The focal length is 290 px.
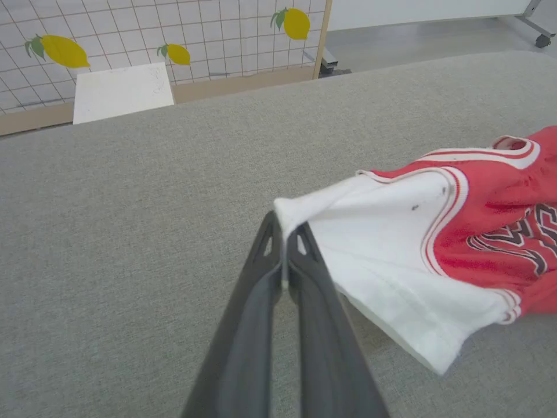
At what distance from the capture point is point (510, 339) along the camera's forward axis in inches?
8.38

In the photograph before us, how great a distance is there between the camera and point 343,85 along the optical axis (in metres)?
0.37

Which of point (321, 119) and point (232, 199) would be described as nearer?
point (232, 199)

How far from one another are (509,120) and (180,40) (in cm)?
72.7

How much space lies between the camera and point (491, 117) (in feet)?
1.15

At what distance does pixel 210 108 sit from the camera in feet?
1.10

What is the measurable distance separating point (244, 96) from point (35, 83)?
0.66 meters

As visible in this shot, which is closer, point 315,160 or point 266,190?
point 266,190

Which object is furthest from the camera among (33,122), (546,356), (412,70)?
(33,122)

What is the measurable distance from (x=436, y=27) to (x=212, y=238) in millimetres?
1508

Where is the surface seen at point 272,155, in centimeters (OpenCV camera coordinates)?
(-0.6, -5.5, 28.7)

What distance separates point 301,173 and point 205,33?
643 millimetres

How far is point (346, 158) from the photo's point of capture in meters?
0.29

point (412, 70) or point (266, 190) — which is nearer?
point (266, 190)

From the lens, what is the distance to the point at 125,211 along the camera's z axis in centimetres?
24.2

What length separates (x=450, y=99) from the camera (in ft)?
1.20

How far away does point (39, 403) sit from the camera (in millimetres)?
169

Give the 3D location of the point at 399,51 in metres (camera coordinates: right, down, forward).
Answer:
(0.494, -0.641, 1.124)

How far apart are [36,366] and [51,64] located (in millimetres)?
753

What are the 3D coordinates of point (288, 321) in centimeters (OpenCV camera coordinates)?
(0.7, 8.0, 20.2)

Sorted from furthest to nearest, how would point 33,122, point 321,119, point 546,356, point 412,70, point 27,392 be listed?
1. point 33,122
2. point 412,70
3. point 321,119
4. point 546,356
5. point 27,392

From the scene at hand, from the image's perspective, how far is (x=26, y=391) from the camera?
17.2cm

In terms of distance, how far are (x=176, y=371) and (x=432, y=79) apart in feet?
1.51
